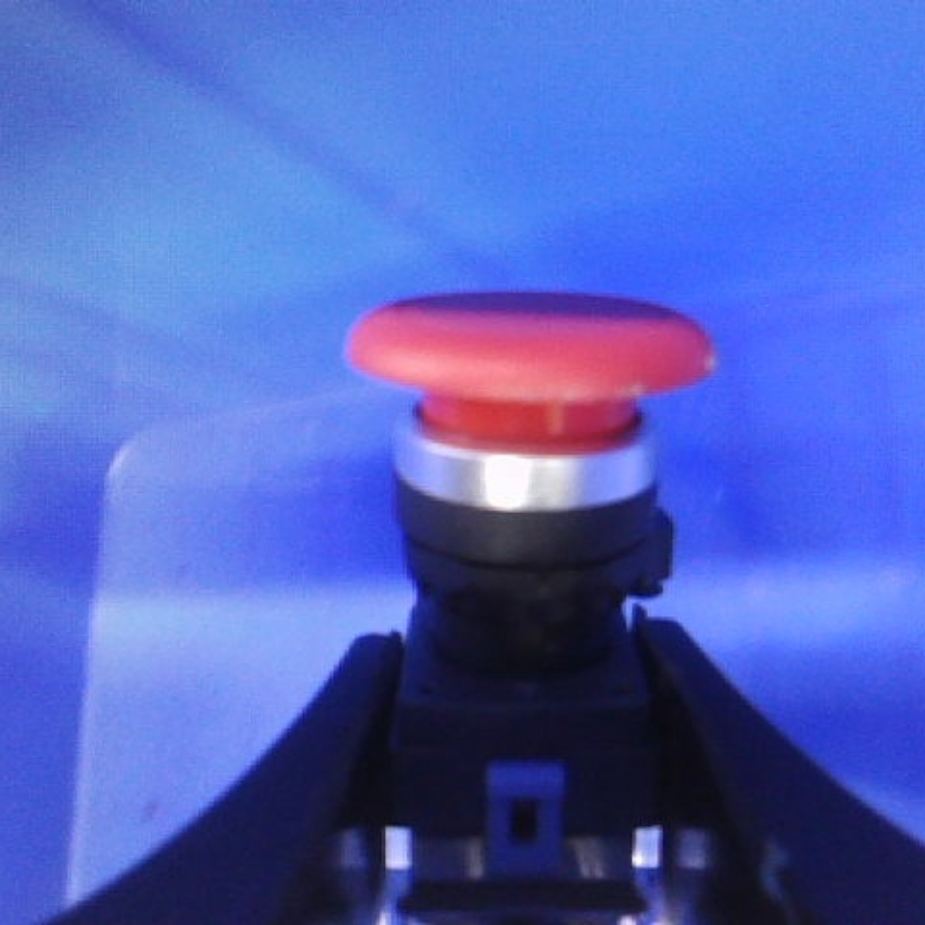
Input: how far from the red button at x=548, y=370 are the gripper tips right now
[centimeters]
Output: around 5.0 centimeters
